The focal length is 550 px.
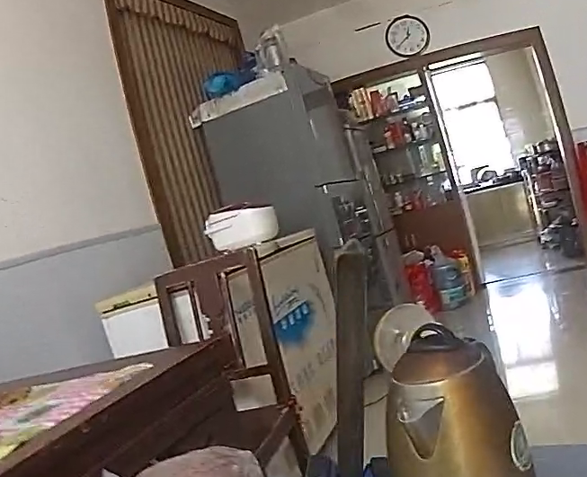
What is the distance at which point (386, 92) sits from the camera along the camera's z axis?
4.630 meters

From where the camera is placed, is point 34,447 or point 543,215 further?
point 543,215

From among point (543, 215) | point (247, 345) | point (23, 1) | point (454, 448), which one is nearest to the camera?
point (454, 448)

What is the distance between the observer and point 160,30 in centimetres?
307.7

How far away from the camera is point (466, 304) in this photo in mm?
3914

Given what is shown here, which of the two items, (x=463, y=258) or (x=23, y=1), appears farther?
(x=463, y=258)

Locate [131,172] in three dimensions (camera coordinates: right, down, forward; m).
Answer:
(-0.768, -0.330, 2.551)

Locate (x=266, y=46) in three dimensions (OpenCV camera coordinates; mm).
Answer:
(-166, -1098, 3017)

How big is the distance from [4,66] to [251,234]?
1291mm

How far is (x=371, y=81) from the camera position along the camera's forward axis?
4604 mm

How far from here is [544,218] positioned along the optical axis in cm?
450.0

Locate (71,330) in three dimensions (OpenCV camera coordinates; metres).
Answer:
(-0.845, 0.321, 1.957)

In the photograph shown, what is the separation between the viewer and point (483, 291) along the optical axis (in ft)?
13.729

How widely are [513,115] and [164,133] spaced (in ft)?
9.902

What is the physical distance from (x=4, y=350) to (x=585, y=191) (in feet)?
13.418

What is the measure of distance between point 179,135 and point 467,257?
8.620 ft

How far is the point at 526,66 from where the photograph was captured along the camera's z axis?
13.944 feet

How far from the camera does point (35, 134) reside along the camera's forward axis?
6.657 feet

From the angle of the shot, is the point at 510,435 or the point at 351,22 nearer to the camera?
the point at 510,435

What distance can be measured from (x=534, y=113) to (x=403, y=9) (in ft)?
4.665

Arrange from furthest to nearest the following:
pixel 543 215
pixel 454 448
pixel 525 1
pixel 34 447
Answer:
pixel 543 215, pixel 525 1, pixel 34 447, pixel 454 448

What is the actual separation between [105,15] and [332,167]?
153.0 centimetres

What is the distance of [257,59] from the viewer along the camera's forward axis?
10.219 feet
